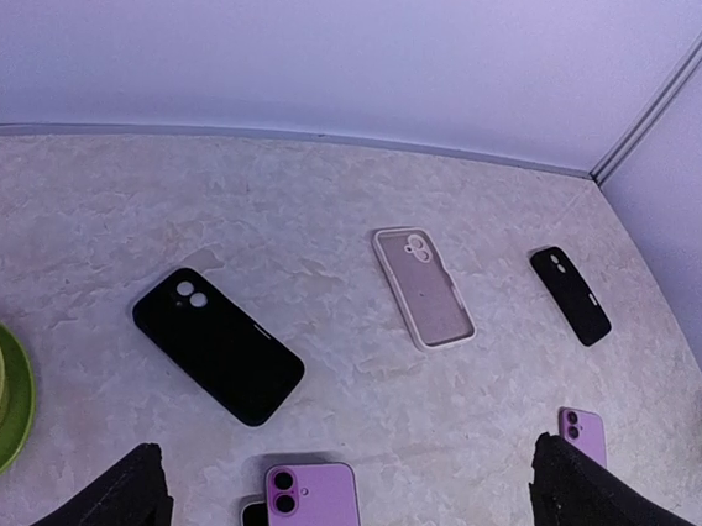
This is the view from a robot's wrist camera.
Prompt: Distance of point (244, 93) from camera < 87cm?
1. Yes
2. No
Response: 1.

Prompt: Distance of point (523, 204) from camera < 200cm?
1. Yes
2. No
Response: 1.

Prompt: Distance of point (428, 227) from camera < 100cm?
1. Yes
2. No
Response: 1.

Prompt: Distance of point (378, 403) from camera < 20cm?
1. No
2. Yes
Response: 1.

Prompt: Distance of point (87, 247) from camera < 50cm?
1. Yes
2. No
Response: 1.

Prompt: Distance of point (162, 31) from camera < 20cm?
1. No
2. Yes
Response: 1.

